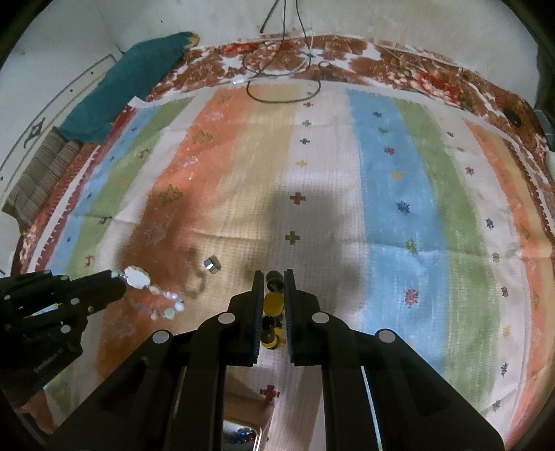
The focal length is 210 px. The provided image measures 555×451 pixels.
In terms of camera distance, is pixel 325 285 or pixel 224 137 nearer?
pixel 325 285

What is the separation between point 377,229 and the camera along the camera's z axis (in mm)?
230

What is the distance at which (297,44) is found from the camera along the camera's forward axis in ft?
1.730

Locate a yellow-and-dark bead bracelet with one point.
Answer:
[272, 303]

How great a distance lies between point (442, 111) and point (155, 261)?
680 millimetres

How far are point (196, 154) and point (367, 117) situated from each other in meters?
0.320

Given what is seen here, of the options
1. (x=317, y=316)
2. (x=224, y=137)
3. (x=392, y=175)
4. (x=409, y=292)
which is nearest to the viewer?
(x=317, y=316)

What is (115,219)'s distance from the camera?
0.929 feet

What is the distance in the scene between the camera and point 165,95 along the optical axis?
1.683ft

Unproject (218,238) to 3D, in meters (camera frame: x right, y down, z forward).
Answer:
(-0.070, 0.014, 0.252)

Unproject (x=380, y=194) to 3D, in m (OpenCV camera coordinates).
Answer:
(0.136, -0.044, 0.255)

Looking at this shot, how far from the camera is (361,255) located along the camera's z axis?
0.216 metres

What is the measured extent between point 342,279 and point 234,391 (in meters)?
0.163

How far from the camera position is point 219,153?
0.327 meters

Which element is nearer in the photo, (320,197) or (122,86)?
(320,197)

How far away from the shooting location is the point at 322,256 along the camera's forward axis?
22.4 centimetres

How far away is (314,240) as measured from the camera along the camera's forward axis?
23.5 cm

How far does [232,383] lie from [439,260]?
10.62 inches
